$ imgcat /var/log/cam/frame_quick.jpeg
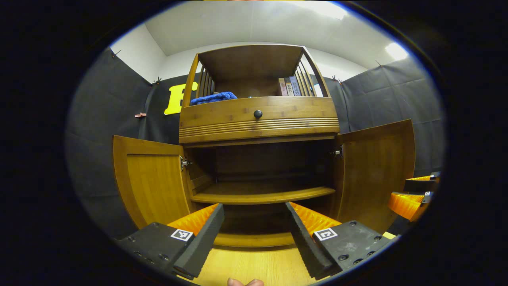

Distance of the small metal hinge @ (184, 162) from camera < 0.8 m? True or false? true
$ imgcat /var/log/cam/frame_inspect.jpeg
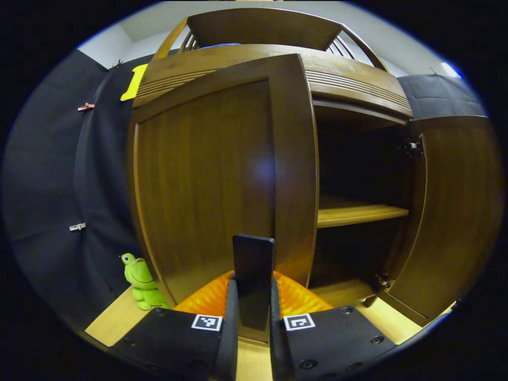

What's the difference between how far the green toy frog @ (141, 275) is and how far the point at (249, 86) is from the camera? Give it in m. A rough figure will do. 0.21 m
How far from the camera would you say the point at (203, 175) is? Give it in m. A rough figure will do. 0.17 m
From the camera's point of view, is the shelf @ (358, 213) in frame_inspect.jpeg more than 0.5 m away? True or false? false
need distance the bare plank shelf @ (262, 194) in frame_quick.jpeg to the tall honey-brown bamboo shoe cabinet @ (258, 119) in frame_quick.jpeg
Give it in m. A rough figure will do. 0.30 m
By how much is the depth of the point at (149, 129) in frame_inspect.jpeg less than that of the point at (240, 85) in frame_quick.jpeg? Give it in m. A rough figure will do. 0.62 m
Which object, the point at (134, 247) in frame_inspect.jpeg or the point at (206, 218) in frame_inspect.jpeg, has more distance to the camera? the point at (134, 247) in frame_inspect.jpeg
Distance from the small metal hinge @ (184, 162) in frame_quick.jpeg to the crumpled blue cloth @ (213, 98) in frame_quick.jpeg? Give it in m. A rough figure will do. 0.30 m
